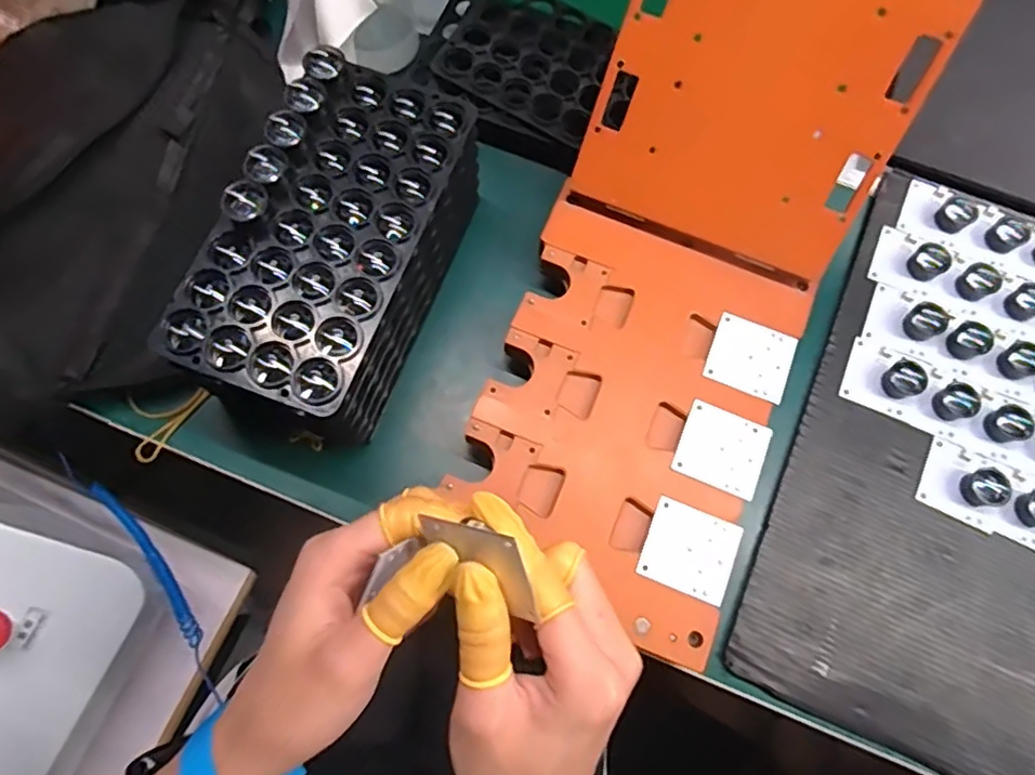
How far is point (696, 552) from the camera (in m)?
0.345
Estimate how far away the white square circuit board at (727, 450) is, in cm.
36.3
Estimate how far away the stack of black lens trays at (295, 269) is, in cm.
37.1
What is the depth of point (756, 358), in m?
0.378
